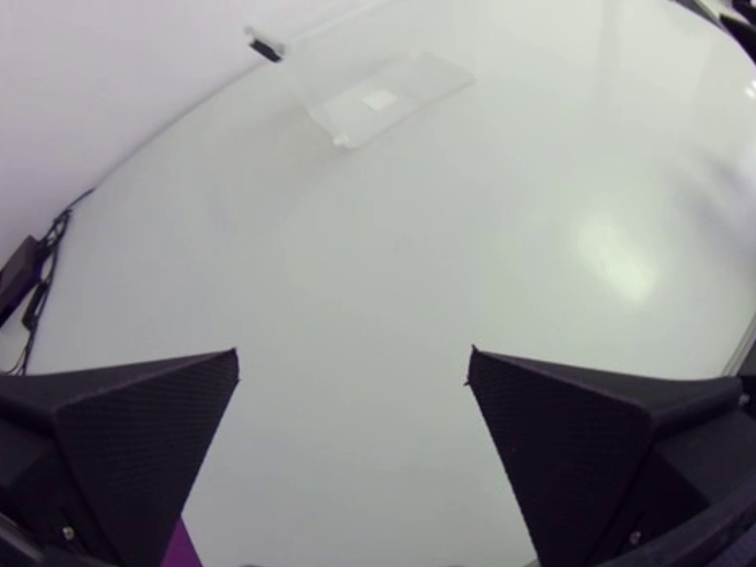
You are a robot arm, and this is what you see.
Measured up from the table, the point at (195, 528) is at zero centimetres.
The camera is thirty-one centimetres above the table.
